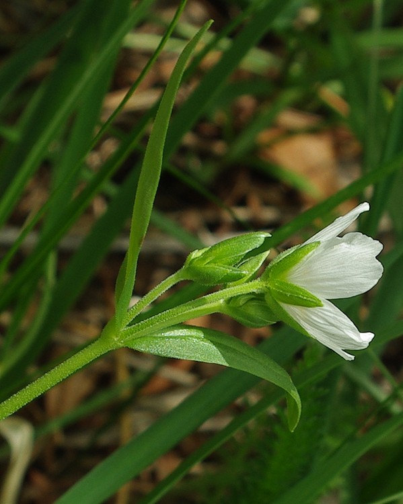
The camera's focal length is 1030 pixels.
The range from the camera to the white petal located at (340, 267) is 14cm.
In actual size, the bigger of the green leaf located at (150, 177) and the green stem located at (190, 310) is the green leaf.
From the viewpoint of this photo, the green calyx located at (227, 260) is 14cm away.
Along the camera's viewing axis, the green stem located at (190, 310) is 14cm out.
